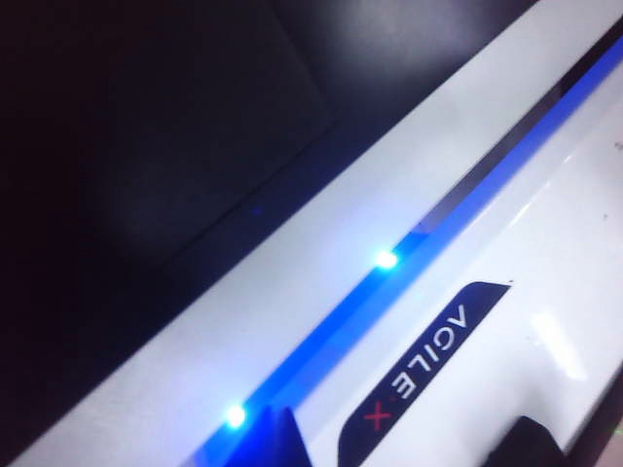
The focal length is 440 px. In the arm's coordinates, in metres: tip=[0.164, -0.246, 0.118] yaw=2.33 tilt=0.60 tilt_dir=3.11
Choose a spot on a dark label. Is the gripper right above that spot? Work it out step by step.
Dark label: pixel (428, 364)
Going straight down, the gripper lands at: (193, 300)
Gap right in the image ≈ 0.129 m
Gap up in the image ≈ -0.048 m
Image right, in the arm's axes = (cos(yaw), sin(yaw)) = (cos(2.33), sin(2.33)) = (-0.688, 0.725)
Image up, in the arm's axes = (-sin(yaw), cos(yaw)) = (-0.725, -0.688)
Move = gap right × image right + gap up × image up = 0.129 × (-0.688, 0.725) + (-0.048) × (-0.725, -0.688) = (-0.054, 0.127) m
New position = tip + move = (0.164, -0.246) + (-0.054, 0.127) = (0.110, -0.119) m
Length of the move = √((-0.054)² + 0.127²) = 0.138 m
Lined up (within 0.02 m)? 0.138 ≥ 0.02, so no
